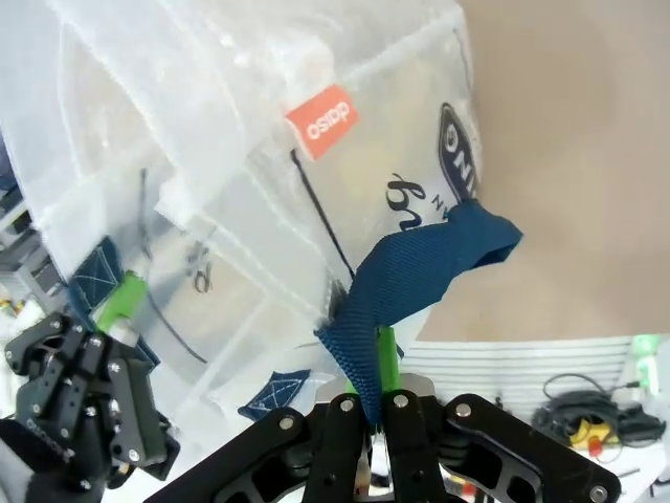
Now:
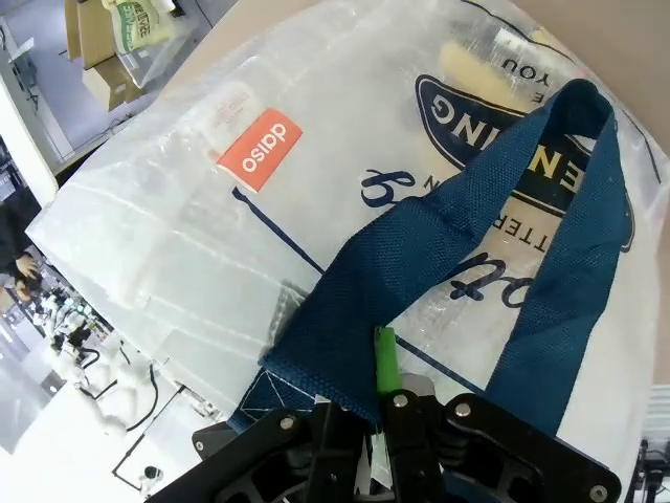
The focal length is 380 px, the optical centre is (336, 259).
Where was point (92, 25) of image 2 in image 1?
out of view
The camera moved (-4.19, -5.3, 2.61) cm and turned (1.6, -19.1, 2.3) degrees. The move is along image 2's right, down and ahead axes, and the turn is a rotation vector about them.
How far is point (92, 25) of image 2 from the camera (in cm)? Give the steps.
In image 1: out of view, so can't triangulate
Estimated depth ≈ 129.6 cm
